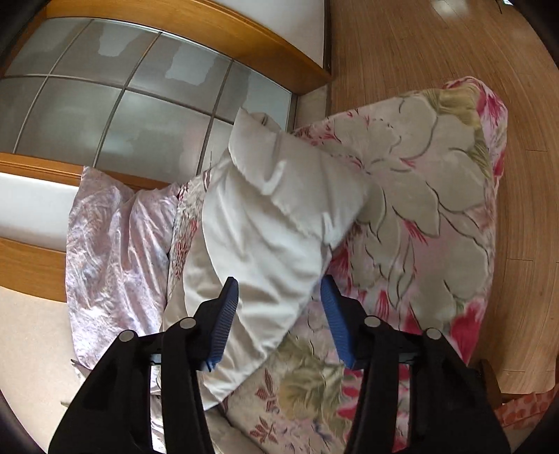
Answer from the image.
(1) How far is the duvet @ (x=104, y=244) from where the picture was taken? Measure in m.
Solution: Roughly 0.388m
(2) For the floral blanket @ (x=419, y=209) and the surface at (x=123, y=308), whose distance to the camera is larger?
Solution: The surface at (x=123, y=308)
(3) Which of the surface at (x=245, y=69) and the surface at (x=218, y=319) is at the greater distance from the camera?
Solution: The surface at (x=245, y=69)
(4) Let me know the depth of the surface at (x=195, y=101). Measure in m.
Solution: Roughly 0.916m
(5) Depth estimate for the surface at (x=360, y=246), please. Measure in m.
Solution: Roughly 0.108m
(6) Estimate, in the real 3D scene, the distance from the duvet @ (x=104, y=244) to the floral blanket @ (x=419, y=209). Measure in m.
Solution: Roughly 0.570m
